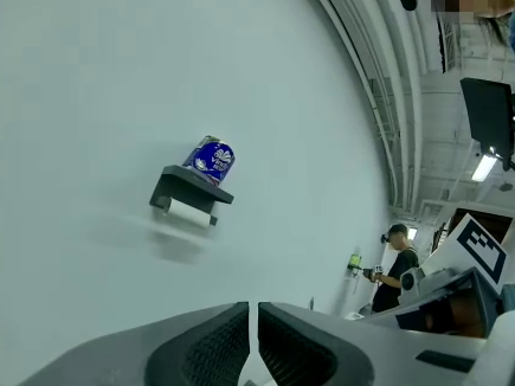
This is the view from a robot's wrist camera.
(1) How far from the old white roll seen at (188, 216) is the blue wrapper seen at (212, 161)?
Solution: ~0.132m
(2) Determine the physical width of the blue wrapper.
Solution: ~0.090m
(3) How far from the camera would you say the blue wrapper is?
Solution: ~0.387m
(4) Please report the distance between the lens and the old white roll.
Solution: ~0.372m
